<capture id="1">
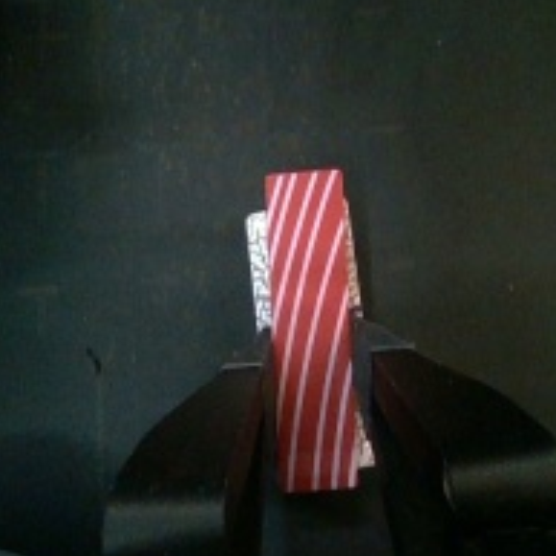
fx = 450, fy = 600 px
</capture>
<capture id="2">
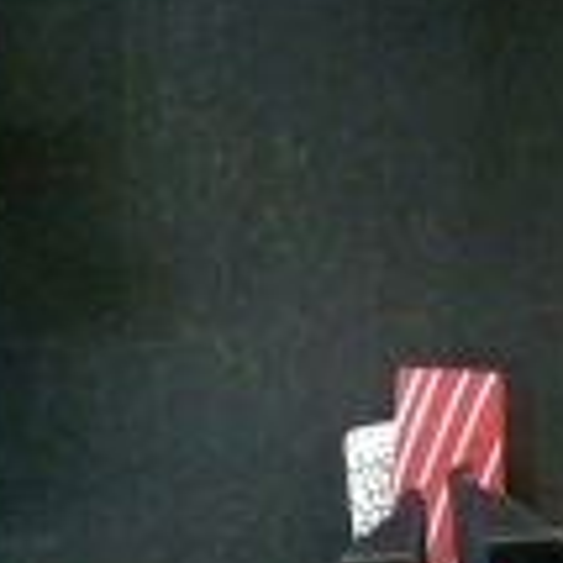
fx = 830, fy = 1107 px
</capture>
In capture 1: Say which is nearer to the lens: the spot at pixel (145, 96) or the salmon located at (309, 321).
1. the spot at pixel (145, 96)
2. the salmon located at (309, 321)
2

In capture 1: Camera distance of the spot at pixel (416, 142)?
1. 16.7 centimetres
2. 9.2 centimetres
1

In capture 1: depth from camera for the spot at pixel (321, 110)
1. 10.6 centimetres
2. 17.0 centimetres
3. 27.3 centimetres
2

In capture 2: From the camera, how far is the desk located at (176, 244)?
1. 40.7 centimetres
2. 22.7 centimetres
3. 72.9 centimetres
2

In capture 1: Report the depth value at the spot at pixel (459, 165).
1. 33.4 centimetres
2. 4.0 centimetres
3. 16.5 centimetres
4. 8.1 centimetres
3

